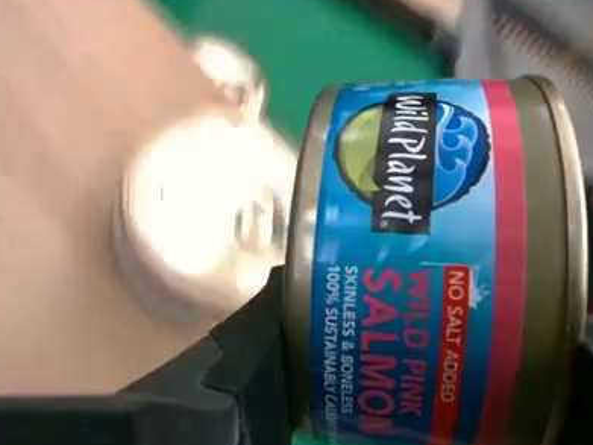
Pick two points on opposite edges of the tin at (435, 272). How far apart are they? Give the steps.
True size ~ 4.6 cm
Edge pixels: (288, 266), (585, 279)
Apparent size = sqrt((585 - 288)**2 + (279 - 266)**2) = 297 px
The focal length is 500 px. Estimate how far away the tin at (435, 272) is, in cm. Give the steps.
Distance from the camera = focal length * true size / apparent size = 500 * 4.6 / 297 = 7.7 cm
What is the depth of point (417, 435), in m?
0.084
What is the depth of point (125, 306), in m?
0.203
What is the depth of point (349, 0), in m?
0.634
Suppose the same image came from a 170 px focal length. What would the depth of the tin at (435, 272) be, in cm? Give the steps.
Distance from the camera = focal length * true size / apparent size = 170 * 4.6 / 297 = 2.6 cm
